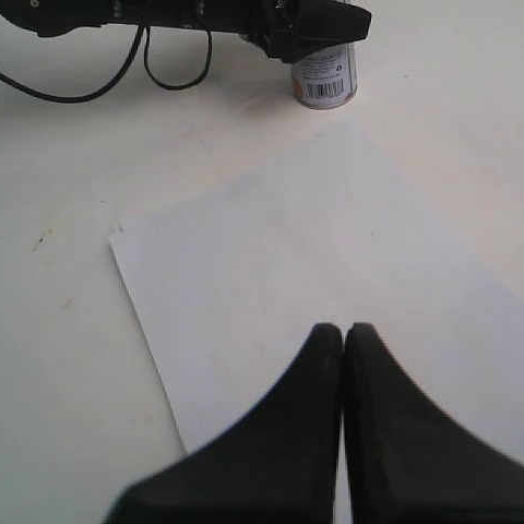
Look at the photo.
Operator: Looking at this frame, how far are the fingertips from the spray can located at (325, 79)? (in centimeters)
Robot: 37.7
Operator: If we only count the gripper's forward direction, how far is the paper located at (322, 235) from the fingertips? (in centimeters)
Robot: 27.3
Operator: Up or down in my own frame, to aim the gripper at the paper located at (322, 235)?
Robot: down
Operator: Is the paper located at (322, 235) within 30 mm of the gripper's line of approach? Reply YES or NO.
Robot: NO
